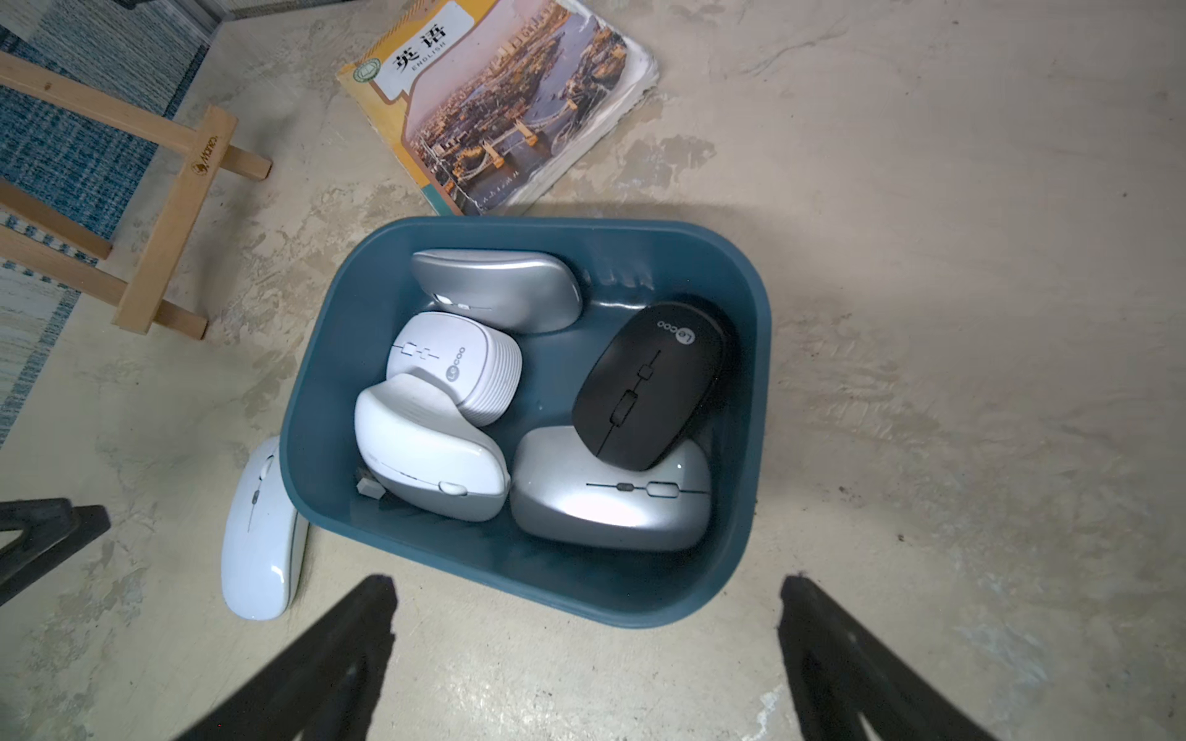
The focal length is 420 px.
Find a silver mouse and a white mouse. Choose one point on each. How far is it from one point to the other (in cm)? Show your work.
Silver mouse: at (578, 500), depth ~ 21.5 cm
White mouse: at (265, 526), depth ~ 27.0 cm
Offset across the image ~ 20.7 cm
Depth offset = 27.0 - 21.5 = 5.5 cm
Distance = sqrt(offset across the image**2 + depth offset**2) = sqrt(20.7**2 + 5.5**2) = 21.4 cm
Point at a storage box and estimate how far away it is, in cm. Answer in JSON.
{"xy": [636, 263], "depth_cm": 23.1}
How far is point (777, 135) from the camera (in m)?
0.269
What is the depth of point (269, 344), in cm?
35.0
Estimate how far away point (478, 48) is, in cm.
36.0
